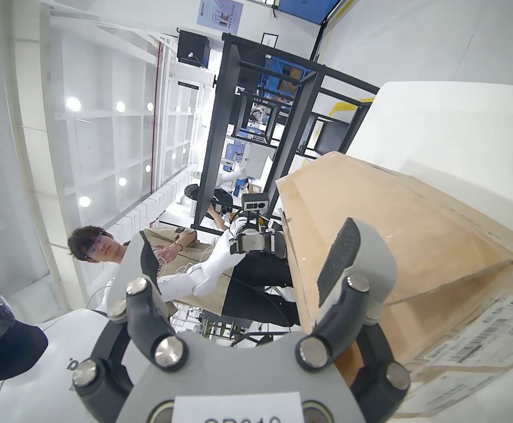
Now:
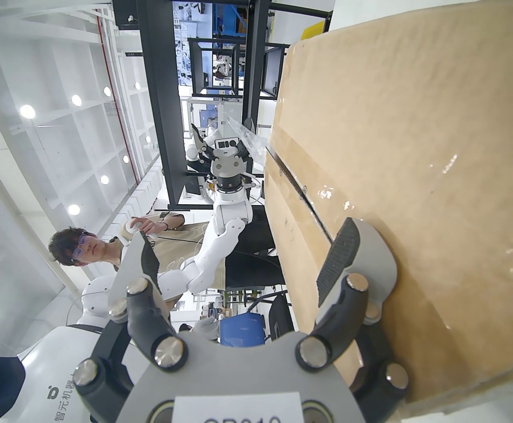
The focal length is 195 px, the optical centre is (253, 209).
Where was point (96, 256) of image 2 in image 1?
[108, 257]
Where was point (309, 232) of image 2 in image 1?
hidden
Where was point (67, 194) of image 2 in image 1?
[83, 185]
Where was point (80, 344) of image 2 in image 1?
[99, 329]
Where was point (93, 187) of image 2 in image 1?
[109, 185]
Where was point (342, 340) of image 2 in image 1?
on the gripper
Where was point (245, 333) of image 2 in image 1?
hidden
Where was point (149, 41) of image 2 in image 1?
[219, 95]
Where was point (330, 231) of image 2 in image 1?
hidden
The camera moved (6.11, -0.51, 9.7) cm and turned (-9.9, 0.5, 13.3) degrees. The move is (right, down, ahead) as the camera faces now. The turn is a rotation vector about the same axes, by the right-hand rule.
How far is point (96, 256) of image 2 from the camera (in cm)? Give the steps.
Match in image 1: (108, 257)
Lens distortion: small
With the camera's turn undone = (108, 257) rotated by (9.9, -0.5, -13.3) degrees = (122, 254)
Parallax in x = 122 - 96 = 26 px
Pixels from centre = 122 - 253 = -131 px
Depth = (focal length × move right - pixels from centre × move ahead) / parallax = (195 × 6.11 - (-131) × 9.7) / 26 = (1191.45 - (-1270.7)) / 26 = 2462.15 / 26 = 94.7 cm
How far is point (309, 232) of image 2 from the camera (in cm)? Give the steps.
Match in image 1: hidden, so can't triangulate
Estimated depth ≈ 17.5 cm
